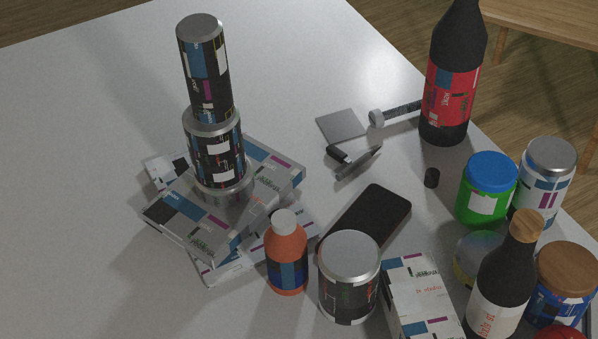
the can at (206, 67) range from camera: 734 millimeters
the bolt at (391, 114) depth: 1032 millimeters
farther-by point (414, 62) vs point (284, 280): 1485 millimeters
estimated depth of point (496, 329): 731 millimeters
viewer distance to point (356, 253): 752 millimeters
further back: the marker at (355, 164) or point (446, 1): Point (446, 1)
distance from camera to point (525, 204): 858 millimeters
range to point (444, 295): 761 millimeters
